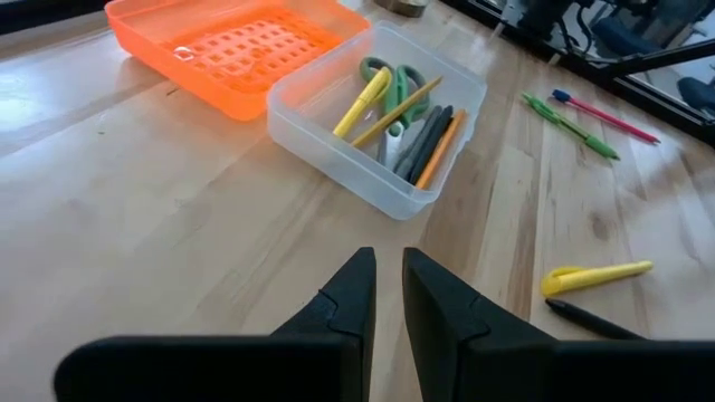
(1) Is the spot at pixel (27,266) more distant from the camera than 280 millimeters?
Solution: No.
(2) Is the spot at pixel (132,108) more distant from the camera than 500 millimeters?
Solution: No.
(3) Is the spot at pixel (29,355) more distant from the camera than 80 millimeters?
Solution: Yes.
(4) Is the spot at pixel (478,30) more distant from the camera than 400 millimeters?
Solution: Yes.
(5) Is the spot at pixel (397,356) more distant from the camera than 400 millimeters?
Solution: No.
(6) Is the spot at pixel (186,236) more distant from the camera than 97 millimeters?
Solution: Yes.
